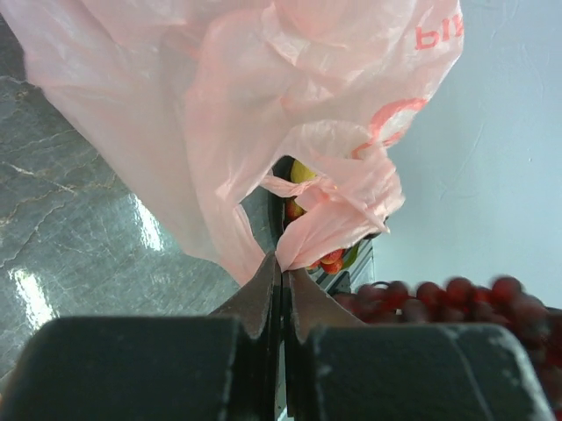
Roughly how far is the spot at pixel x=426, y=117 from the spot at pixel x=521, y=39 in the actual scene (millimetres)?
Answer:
Approx. 225 mm.
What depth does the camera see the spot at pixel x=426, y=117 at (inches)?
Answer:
Approx. 32 in.
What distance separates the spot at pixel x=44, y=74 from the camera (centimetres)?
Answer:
Approx. 25 cm.
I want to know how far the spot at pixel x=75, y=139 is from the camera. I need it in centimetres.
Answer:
Approx. 28 cm.
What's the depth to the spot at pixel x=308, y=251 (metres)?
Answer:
Approx. 0.12 m.
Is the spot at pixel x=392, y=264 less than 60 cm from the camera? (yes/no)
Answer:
No.
